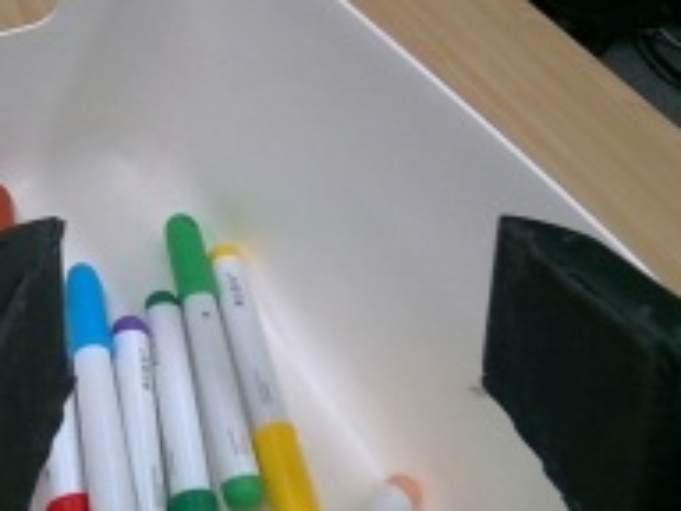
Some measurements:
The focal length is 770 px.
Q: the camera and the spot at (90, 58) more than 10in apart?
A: yes
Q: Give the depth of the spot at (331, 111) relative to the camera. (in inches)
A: 11.0
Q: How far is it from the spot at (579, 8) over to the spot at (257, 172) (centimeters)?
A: 160.2
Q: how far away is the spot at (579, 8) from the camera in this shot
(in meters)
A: 1.747
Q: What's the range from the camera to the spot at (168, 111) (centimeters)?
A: 34.3
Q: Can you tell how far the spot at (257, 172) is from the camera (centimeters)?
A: 32.6
